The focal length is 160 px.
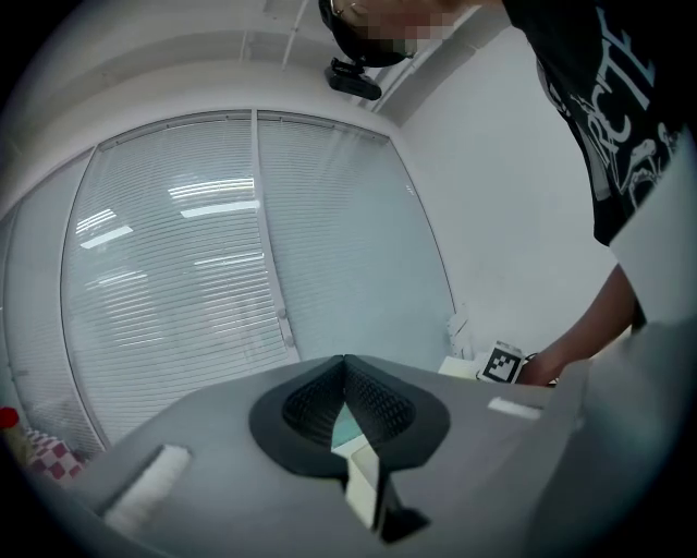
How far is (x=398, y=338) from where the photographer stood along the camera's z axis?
0.78 meters

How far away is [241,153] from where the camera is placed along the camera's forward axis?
1.860 ft

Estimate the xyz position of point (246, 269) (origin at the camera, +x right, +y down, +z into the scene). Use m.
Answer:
(-0.365, -0.033, 0.532)

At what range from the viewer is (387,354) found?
0.74 metres

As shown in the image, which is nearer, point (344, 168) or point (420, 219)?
point (344, 168)

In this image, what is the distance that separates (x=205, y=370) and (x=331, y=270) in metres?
0.61

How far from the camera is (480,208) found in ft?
2.72

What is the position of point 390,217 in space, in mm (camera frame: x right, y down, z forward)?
(239, -355, 897)

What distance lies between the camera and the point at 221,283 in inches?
19.05

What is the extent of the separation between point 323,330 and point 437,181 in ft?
4.14

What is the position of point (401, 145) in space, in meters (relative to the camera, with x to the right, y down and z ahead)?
(0.437, -1.114, 1.115)

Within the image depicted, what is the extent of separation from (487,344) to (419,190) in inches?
47.18

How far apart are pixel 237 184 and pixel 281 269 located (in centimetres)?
41.2

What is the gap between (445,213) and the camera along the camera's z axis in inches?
40.40

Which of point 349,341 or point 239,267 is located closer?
point 239,267

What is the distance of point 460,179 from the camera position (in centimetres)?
89.2

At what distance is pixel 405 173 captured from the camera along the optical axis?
1058 mm

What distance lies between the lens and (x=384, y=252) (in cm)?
83.3

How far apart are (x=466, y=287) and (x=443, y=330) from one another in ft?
1.11

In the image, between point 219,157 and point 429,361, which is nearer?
point 219,157

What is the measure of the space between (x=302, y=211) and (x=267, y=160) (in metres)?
0.32
